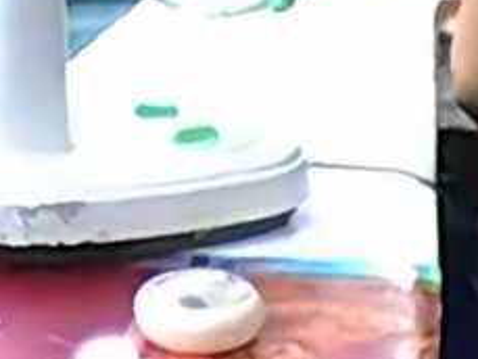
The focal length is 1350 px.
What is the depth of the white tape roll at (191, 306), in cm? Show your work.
Edge pixels: (132, 311), (266, 311)
Real span: about 6.7 cm
Span in the image = 266 - 132 = 134 px
Distance = focal length * real span / span in the image = 1350 * 6.7 / 134 = 67.5 cm
